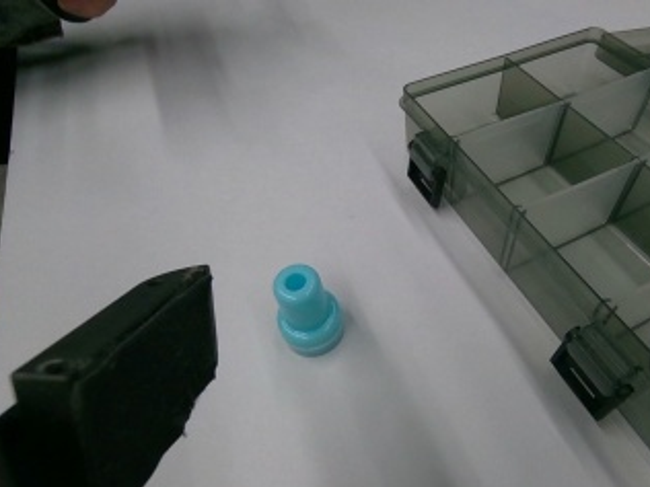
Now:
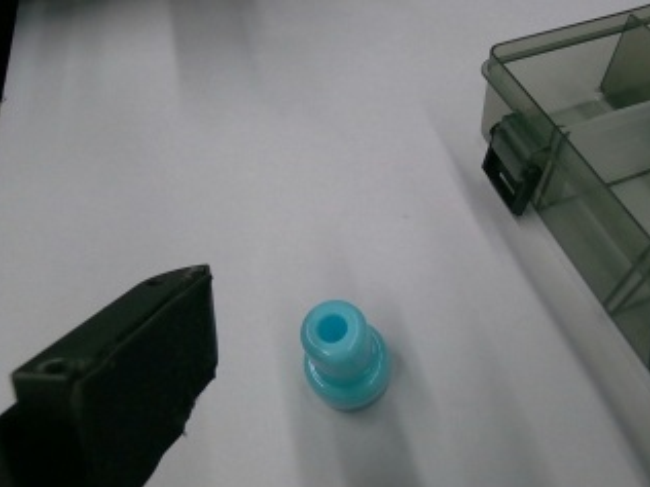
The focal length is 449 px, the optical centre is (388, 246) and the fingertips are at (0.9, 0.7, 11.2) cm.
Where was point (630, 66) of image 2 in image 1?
[514, 95]
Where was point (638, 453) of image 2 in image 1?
[526, 361]
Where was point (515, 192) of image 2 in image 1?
[431, 190]
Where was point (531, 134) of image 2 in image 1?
[435, 145]
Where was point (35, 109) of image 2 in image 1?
[43, 158]
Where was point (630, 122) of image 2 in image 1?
[506, 132]
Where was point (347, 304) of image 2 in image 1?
[306, 266]
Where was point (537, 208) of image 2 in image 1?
[450, 201]
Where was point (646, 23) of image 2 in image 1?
[518, 64]
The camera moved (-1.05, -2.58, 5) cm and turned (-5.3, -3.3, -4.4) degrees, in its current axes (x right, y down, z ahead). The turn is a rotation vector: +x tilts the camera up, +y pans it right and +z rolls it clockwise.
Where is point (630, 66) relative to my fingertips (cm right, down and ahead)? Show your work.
Match in image 1: (514, 95)
Lens distortion: small
With the camera's turn undone = (514, 95) rotated by (5.3, 3.3, 4.4) degrees = (561, 56)
Shift in x = 561 - 630 = -69 px
Pixels from centre = 561 - 388 = 173 px
Depth = (focal length × move right - pixels from centre × move ahead) / shift = (449 × (-1.05) - 173 × 5) / (-69) = (-471.45 - 865) / (-69) = -1336.45 / (-69) = 19.4 cm
Right of the camera ≈ 10.6 cm
Down from the camera ≈ -7.9 cm
From the fingertips = (right, down, depth) - fingertips = (10.6, -7.9, 19.4) - (0.9, 0.7, 11.2) = (9.7, -8.6, 8.2) cm
If I closed now, would that point be between the fingertips? no
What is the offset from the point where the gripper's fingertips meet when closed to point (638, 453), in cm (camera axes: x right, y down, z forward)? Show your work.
Match in image 1: (526, 361)
Lens distortion: small
With the camera's turn undone = (526, 361) rotated by (5.3, 3.3, 4.4) degrees = (544, 331)
Shift in y = 331 - 453 = -122 px
Pixels from centre = 331 - 246 = 85 px
Depth = (focal length × move down - pixels from centre × move ahead) / shift = (449 × (-2.58) - 85 × 5) / (-122) = (-1158.42 - 425) / (-122) = -1583.42 / (-122) = 13.0 cm
Right of the camera = (x - centre x) × depth / focal length = (638 - 388) × 13.0 / 449 = 7.2 cm
Down from the camera = (y - centre y) × depth / focal length = (453 - 246) × 13.0 / 449 = 6.0 cm
From the fingertips = (right, down, depth) - fingertips = (7.2, 6.0, 13.0) - (0.9, 0.7, 11.2) = (6.3, 5.3, 1.8) cm
If I closed now, would that point be between the fingertips? no
